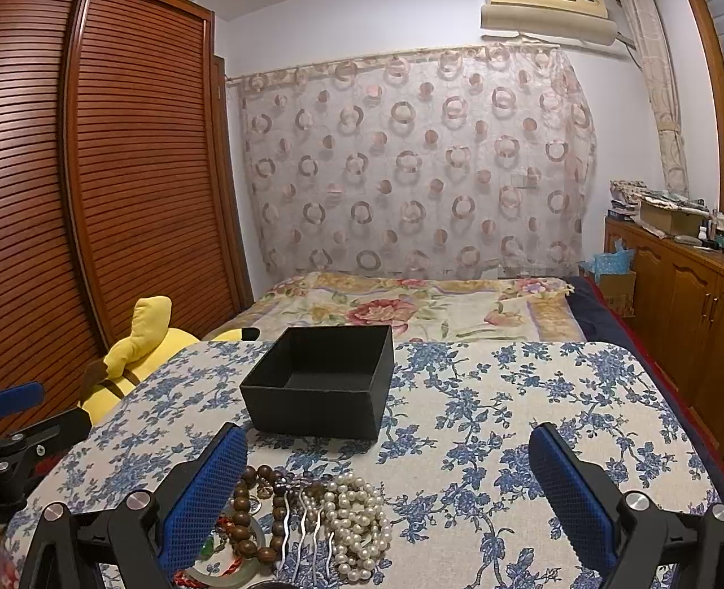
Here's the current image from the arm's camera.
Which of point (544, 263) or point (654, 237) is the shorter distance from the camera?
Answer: point (654, 237)
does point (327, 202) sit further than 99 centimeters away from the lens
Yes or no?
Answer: yes
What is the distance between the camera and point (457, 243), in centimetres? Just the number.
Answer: 215
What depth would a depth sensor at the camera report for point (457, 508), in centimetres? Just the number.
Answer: 21
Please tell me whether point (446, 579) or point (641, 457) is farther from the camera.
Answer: point (641, 457)
